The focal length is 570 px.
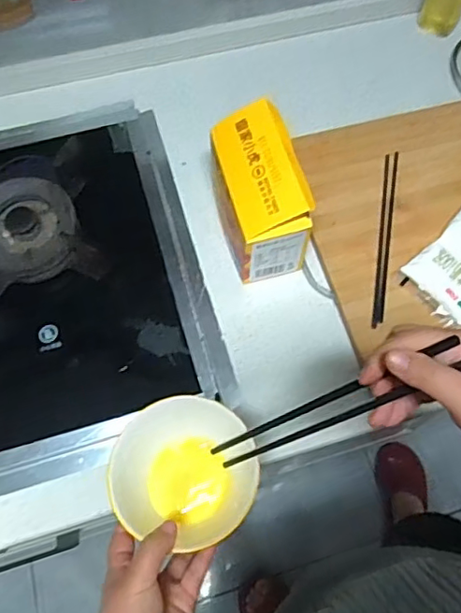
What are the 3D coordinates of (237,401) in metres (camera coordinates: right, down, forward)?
(0.009, 0.103, 0.632)

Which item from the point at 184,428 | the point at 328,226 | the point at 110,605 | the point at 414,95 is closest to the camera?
the point at 110,605

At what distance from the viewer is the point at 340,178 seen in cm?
72.5

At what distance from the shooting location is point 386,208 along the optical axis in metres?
0.70

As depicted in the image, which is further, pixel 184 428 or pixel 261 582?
pixel 261 582

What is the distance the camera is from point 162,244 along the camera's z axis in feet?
2.29

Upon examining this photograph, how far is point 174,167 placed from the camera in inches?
29.73

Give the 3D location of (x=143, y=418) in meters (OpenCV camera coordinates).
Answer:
(-0.074, 0.094, 0.496)

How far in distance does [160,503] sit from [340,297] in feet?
0.99

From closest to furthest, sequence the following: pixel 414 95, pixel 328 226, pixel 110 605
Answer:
pixel 110 605 → pixel 328 226 → pixel 414 95

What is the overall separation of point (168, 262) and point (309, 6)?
46.3 centimetres

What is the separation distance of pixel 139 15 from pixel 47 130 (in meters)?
0.20

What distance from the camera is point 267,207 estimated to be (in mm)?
575

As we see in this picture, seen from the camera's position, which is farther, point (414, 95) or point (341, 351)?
point (414, 95)

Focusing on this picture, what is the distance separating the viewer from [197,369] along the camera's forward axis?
25.23 inches

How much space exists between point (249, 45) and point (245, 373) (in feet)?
1.63

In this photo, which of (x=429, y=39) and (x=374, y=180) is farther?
(x=429, y=39)

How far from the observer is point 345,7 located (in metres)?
0.84

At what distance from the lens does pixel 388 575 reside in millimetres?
383

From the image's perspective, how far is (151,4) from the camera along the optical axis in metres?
0.74

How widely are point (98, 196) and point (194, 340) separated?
0.24 meters

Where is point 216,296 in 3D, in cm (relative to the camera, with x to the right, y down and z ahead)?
(-1.7, -1.2, 68.2)

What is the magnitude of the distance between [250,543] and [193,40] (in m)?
1.04
